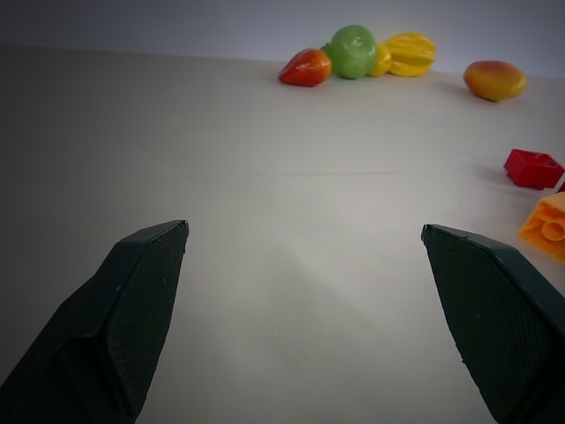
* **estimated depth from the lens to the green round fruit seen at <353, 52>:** 540 millimetres
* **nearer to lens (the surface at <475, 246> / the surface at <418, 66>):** the surface at <475, 246>
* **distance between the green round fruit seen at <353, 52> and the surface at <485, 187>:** 340 millimetres
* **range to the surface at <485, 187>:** 297 millimetres
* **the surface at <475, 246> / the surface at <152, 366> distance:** 75 millimetres
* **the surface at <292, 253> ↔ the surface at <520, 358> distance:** 138 millimetres
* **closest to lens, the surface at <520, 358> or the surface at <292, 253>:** the surface at <520, 358>
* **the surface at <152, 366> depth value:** 74 millimetres
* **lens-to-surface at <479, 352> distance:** 73 millimetres
